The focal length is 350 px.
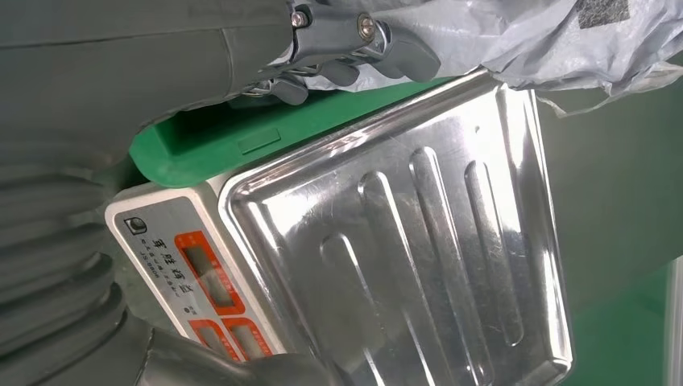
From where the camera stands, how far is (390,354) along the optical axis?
24.3 centimetres

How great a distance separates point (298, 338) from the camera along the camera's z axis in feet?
0.686

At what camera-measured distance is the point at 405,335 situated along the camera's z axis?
0.245 metres

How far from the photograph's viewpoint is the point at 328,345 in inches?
8.68

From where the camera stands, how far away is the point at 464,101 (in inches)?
8.61

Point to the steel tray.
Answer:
(420,242)

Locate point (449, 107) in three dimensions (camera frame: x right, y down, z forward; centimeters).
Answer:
(6.6, -5.5, 21.6)

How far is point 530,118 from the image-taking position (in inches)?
9.19

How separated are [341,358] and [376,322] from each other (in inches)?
1.28

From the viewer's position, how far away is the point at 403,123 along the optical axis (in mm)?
205

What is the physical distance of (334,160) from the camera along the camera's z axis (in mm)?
192

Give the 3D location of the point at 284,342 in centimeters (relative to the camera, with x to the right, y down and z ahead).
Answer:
(-3.6, 8.9, 20.9)
